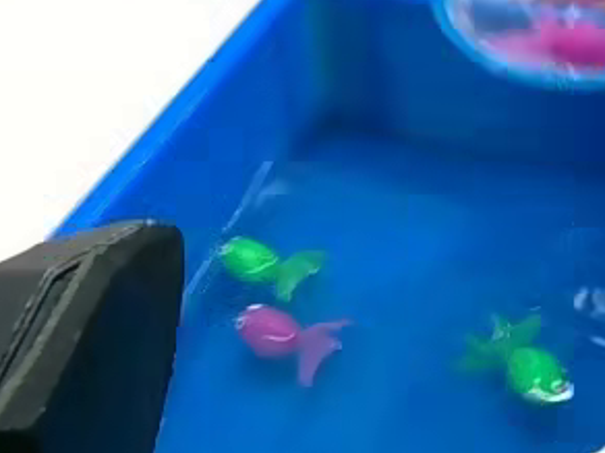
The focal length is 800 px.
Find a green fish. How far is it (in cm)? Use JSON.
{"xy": [245, 257], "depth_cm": 28.2}
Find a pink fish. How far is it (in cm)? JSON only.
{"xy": [268, 329], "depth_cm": 25.9}
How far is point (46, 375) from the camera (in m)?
0.06
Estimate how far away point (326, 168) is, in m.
0.33
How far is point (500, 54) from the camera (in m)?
0.26
